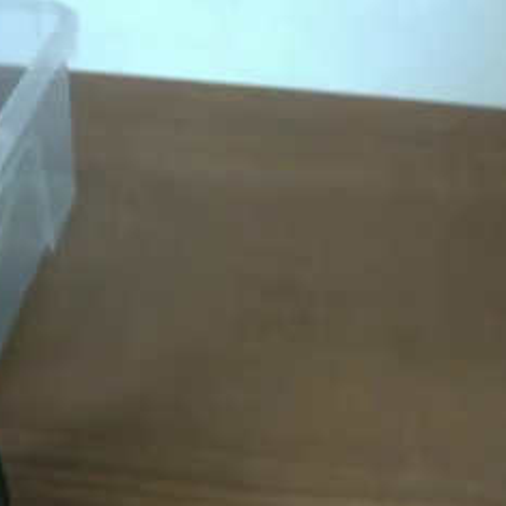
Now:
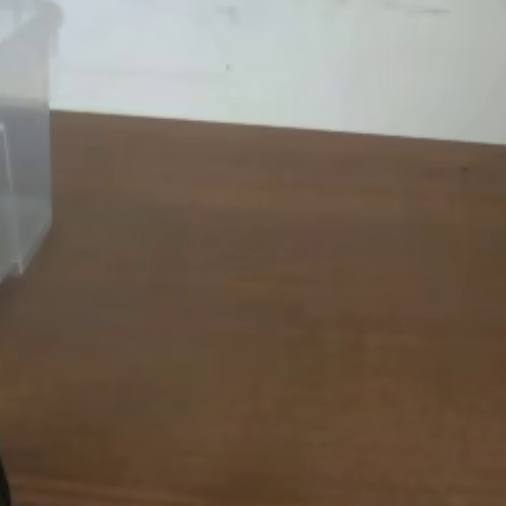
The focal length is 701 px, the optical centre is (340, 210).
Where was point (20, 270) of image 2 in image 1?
[52, 248]
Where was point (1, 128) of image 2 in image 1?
[35, 138]
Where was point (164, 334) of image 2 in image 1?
[180, 306]
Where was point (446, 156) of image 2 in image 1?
[433, 120]
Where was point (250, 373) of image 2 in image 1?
[253, 343]
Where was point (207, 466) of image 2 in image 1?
[219, 424]
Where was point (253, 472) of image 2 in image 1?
[255, 430]
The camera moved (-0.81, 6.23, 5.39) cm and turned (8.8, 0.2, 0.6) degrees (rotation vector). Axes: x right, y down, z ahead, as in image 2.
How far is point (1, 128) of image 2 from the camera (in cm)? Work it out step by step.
In image 1: (35, 138)
Lens distortion: small
Corrected for the turn = (35, 138) rotated by (-8.8, -0.2, -0.6) degrees = (33, 249)
Parallax in y = 249 - 128 = 121 px
Pixels from centre = 249 - 210 = 39 px
Depth = (focal length * move down - pixels from centre * move ahead) / parallax = (701 * 6.23 - 39 * 5.39) / 121 = (4367.23 - 210.21) / 121 = 4157.02 / 121 = 34.4 cm
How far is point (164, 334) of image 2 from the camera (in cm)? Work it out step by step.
In image 1: (180, 306)
Lens distortion: small
Corrected for the turn = (180, 306) rotated by (-8.8, -0.2, -0.6) degrees = (174, 421)
Parallax in y = 421 - 334 = 87 px
Pixels from centre = 421 - 210 = 211 px
Depth = (focal length * move down - pixels from centre * move ahead) / parallax = (701 * 6.23 - 211 * 5.39) / 87 = (4367.23 - 1137.29) / 87 = 3229.94 / 87 = 37.1 cm
